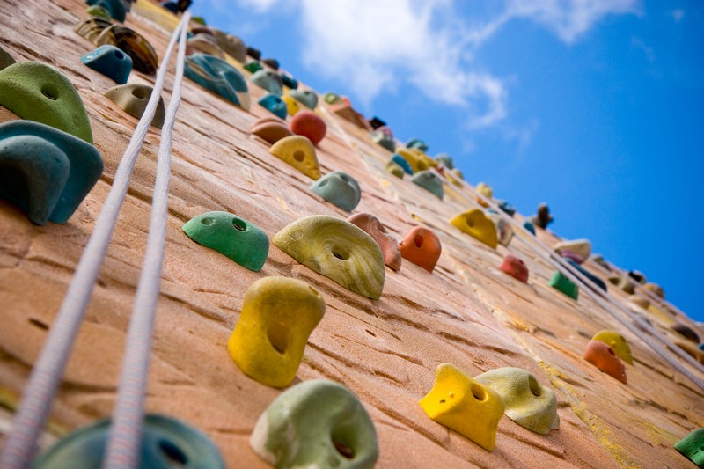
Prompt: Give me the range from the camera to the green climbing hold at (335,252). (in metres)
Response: I'd say 1.191 metres.

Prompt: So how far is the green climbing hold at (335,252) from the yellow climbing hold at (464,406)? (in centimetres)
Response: They're about 32.7 centimetres apart.

